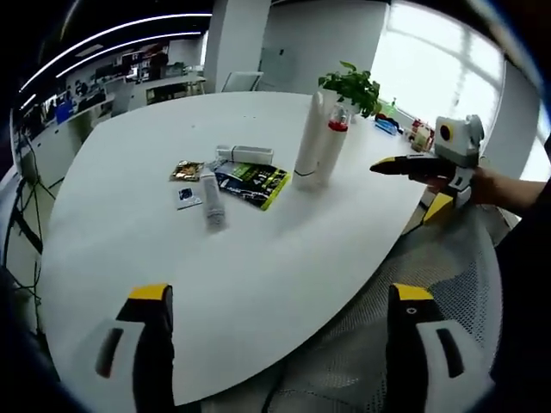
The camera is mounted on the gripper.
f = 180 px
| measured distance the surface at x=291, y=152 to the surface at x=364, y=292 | 359 millimeters |
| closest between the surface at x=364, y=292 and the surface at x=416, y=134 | the surface at x=364, y=292 |
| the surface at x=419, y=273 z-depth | 212 millimeters |
